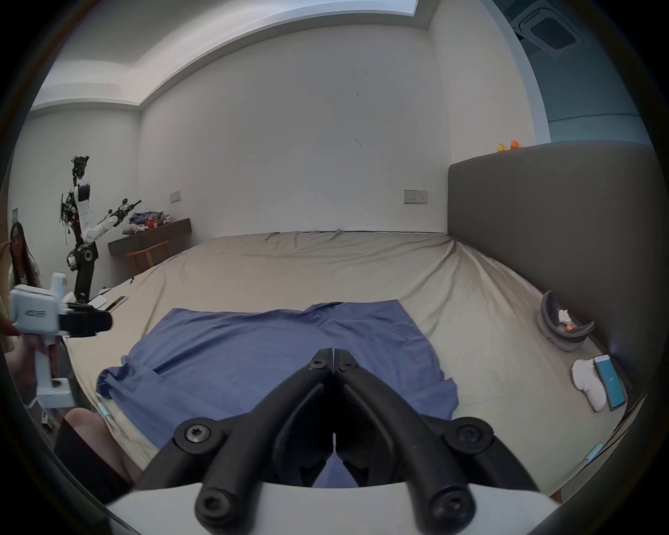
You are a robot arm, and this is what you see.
the point at <184, 235> distance from viewpoint: 1.6 m
lens-to-point at <395, 269> distance: 0.7 m
viewer distance to the point at <248, 168>: 1.3 m
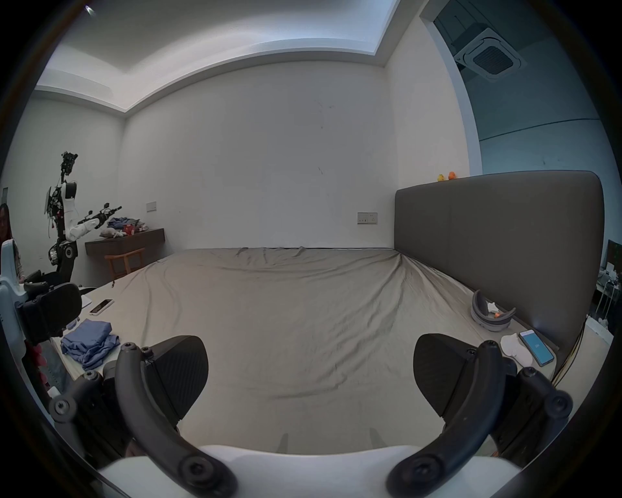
the point at <171, 182> distance from viewpoint: 1.4 m
lens-to-point at <277, 270> distance: 1.0 m
viewer distance to the point at <213, 390>: 0.3 m
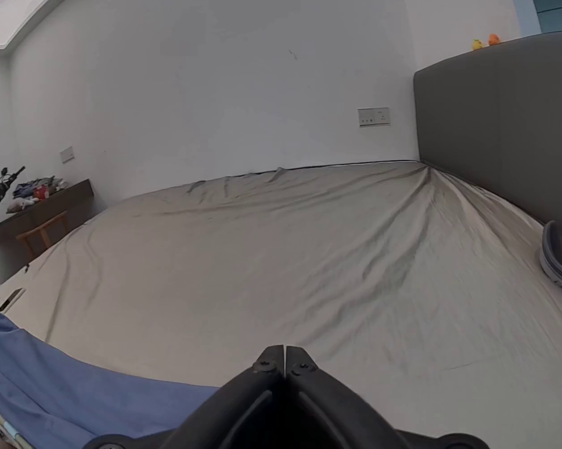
the point at <233, 28> distance from viewpoint: 1.1 m
lens-to-point at <179, 97> distance: 1.3 m
viewer distance to the point at <333, 245>: 0.5 m
